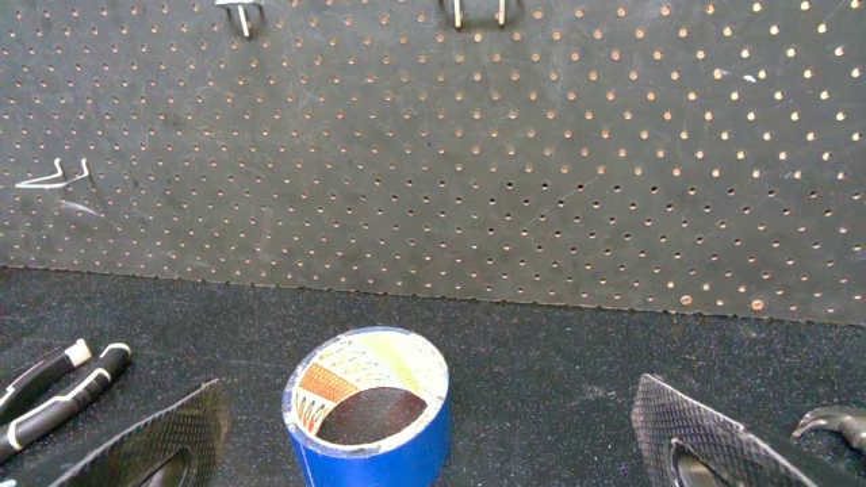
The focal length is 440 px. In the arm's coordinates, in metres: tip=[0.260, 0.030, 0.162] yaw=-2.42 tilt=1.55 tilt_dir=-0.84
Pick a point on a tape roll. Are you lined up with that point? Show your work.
Tape roll: pixel (368, 405)
Spot straight below the gripper: below the picture
Gap right in the picture: about -0.049 m
Gap up in the picture: about 0.131 m
Picture right, in the arm's axes = (cos(yaw), sin(yaw)) = (cos(-2.42), sin(-2.42)) = (-0.751, -0.661)
Picture up, in the arm's axes = (-sin(yaw), cos(yaw)) = (0.661, -0.751)
Move = gap right * picture right + gap up * picture up = -0.049 * (-0.751, -0.661) + 0.131 * (0.661, -0.751) = (0.123, -0.066) m
New position = tip + move = (0.260, 0.030) + (0.123, -0.066) = (0.383, -0.036) m
Distance to move = sqrt(0.123^2 + (-0.066)^2) = 0.140 m
Lined up (within 0.02 m)? 0.140 >= 0.02, so no
